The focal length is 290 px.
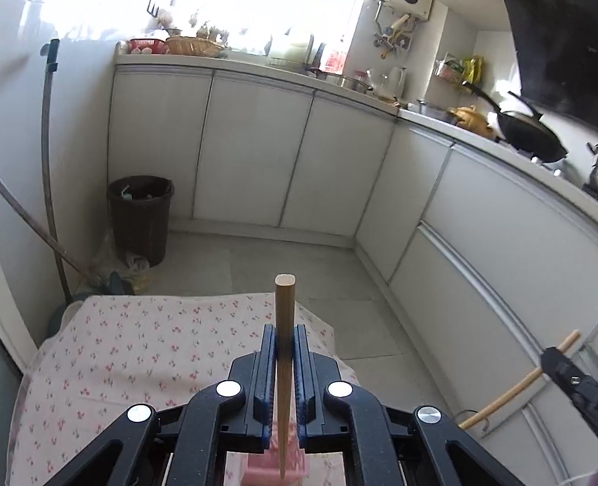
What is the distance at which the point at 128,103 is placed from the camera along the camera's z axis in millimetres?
871

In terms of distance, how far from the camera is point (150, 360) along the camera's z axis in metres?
0.41

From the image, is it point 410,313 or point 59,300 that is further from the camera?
point 410,313

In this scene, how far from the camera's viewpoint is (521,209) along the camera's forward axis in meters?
0.60

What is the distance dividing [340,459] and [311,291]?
2.668ft

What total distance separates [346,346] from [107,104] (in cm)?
127.1

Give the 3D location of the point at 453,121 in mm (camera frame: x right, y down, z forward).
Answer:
(689, -548, 1060)

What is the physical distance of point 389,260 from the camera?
1.18 metres

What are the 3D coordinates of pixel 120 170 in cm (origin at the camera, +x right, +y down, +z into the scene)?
(-73.6, -31.8, 100.0)

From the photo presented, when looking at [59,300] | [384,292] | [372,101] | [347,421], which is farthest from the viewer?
[384,292]

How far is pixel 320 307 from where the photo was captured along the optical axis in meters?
1.08

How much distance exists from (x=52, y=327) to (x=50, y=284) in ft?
0.40

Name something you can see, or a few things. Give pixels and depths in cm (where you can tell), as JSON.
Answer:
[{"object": "wok", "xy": [529, 131]}, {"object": "floral tablecloth", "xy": [139, 346], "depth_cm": 43.1}, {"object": "wooden chopstick", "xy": [284, 307], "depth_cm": 10.4}, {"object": "pink perforated holder", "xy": [260, 474], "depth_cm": 24.3}, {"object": "dark bin", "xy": [141, 218], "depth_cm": 85.9}]

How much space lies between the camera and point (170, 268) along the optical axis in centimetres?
104.0

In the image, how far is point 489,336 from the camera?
0.65m

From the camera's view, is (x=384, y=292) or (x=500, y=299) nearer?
(x=500, y=299)

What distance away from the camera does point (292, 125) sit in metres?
1.10

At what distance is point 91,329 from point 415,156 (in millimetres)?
1189
